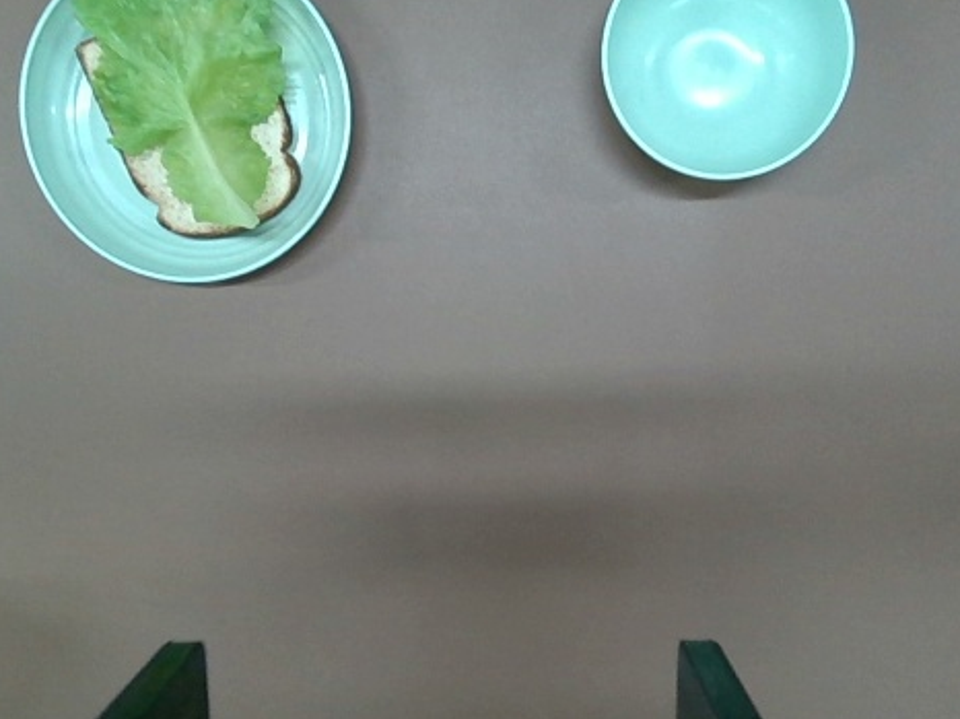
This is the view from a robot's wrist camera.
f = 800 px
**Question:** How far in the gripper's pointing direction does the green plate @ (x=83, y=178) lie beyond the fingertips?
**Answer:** Estimated 34 cm.

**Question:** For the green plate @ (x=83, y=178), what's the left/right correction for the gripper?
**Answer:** That's 24 cm to the left.

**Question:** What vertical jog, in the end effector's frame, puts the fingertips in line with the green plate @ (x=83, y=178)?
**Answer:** You'd move 14 cm up.

